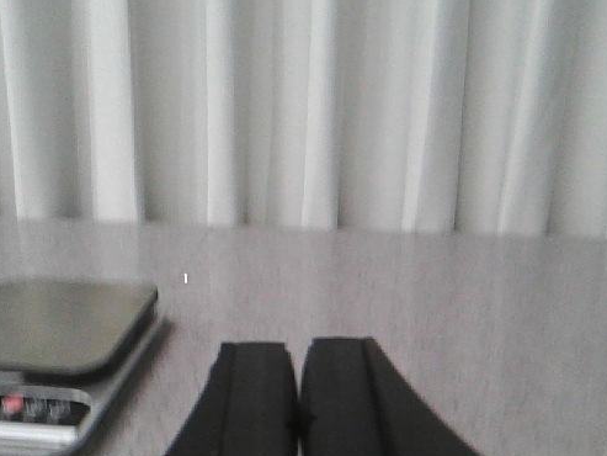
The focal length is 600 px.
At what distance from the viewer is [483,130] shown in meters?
0.80

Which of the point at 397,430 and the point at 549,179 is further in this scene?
the point at 549,179

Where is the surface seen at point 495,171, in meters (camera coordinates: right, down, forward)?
(0.255, -0.075, 0.816)

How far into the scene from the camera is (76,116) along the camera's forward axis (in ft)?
2.71

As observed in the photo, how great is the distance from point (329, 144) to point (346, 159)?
0.04 meters

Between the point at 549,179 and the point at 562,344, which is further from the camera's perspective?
the point at 549,179

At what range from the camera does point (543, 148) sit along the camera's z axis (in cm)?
79.9

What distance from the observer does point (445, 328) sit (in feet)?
1.75

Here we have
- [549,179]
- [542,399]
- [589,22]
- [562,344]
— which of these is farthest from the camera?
[549,179]

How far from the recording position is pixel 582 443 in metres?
0.38

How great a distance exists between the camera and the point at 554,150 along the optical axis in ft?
2.64

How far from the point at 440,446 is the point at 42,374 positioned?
0.35m

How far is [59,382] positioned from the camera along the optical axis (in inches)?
14.80

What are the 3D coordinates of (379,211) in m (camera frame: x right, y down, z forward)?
(0.105, -0.023, 0.834)

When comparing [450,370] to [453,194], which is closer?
[450,370]

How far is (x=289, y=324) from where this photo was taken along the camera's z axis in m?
0.53

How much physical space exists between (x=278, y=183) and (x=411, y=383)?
1.436ft

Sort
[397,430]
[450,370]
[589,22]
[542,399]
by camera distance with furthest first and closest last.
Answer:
[589,22]
[450,370]
[542,399]
[397,430]

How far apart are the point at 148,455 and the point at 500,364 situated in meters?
0.27

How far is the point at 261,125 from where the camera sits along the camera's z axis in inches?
31.74

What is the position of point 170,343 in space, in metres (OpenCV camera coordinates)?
(-0.107, 0.092, 0.485)

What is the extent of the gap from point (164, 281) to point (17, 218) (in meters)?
0.33

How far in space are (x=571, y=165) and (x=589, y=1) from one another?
0.666 ft
